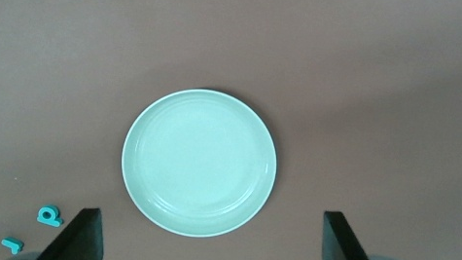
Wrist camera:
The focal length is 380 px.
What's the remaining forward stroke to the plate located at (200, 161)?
13.1 in along the approach axis.
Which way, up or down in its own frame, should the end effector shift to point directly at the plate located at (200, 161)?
It's down.
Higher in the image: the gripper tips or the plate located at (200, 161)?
The plate located at (200, 161) is higher in the image.
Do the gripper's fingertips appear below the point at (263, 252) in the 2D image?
No.
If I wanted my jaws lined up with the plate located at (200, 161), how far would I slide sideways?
From here, 1.6 in left.
